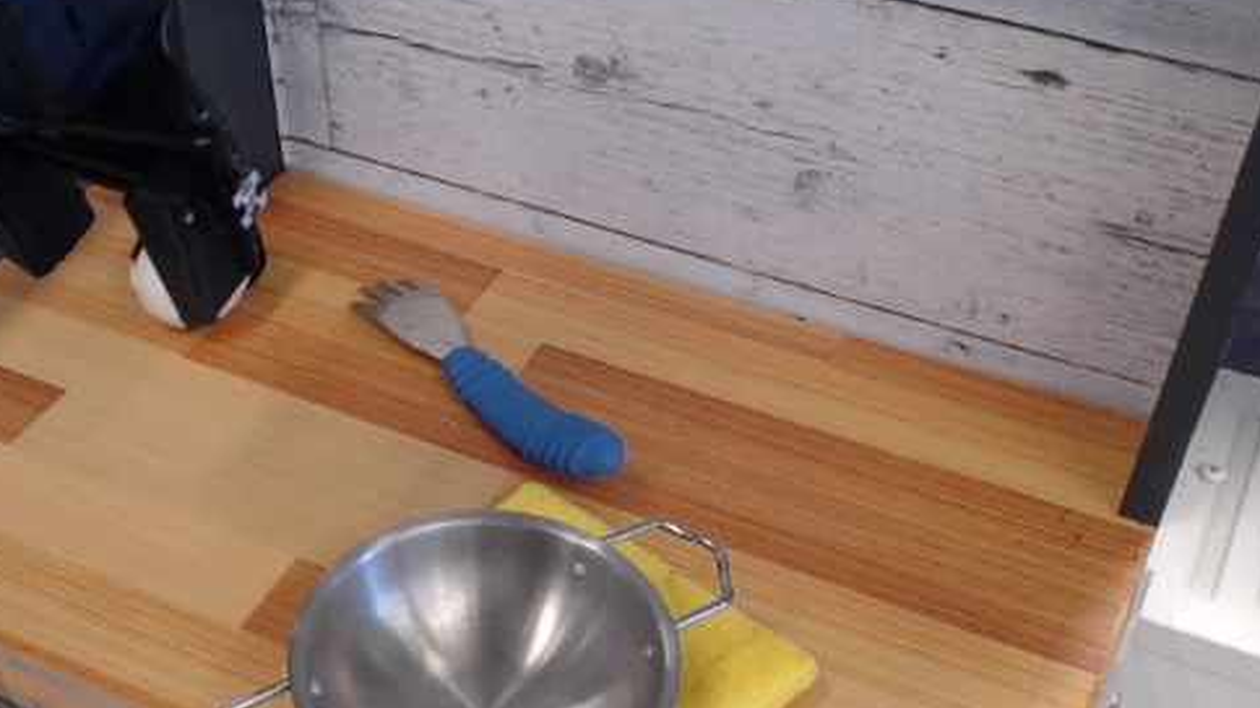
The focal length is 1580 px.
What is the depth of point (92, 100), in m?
0.368
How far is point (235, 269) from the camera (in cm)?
41.3
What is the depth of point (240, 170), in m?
0.375
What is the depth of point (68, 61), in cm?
35.7
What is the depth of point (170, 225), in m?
0.371
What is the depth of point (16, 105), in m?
0.364
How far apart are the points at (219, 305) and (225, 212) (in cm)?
3.4
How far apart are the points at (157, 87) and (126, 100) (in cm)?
0.8
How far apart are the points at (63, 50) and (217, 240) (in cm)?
5.6
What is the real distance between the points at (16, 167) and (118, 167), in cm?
4.6
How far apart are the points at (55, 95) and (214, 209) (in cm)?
4.3
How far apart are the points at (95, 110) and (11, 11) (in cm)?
3.3
